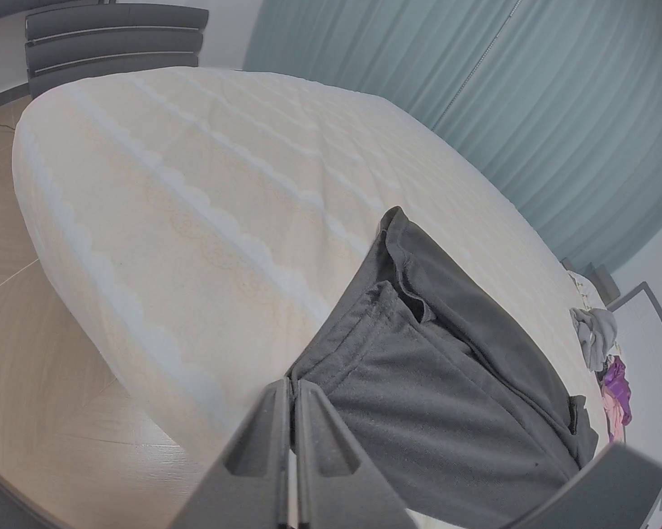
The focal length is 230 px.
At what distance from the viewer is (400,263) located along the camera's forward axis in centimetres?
17.3

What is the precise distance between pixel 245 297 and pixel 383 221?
0.519ft

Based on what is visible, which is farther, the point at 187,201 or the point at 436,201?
the point at 436,201

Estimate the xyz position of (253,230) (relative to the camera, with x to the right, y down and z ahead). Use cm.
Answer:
(-5.1, -2.3, 14.8)

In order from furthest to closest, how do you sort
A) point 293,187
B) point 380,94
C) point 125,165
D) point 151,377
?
point 380,94 → point 293,187 → point 125,165 → point 151,377

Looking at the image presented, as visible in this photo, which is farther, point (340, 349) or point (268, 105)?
point (268, 105)

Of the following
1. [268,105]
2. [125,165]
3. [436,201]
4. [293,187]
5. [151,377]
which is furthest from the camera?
[436,201]

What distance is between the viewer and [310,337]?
125 millimetres

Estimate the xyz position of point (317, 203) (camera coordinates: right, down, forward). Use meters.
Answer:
(-0.011, -0.053, 0.198)

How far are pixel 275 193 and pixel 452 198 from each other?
14.80 inches

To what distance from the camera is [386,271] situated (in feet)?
0.562

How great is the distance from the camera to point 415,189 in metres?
0.342

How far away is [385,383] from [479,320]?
11.7cm

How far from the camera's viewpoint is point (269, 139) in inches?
9.22

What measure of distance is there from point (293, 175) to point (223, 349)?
0.541ft

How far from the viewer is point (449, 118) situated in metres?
1.274

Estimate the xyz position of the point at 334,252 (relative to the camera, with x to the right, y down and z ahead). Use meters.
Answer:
(0.003, -0.009, 0.175)

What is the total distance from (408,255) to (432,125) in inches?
62.52

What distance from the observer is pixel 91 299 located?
0.287 feet

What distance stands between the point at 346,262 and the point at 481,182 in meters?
0.943

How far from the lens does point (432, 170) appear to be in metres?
0.483

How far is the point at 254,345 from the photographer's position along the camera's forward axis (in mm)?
108

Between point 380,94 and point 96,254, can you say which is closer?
point 96,254
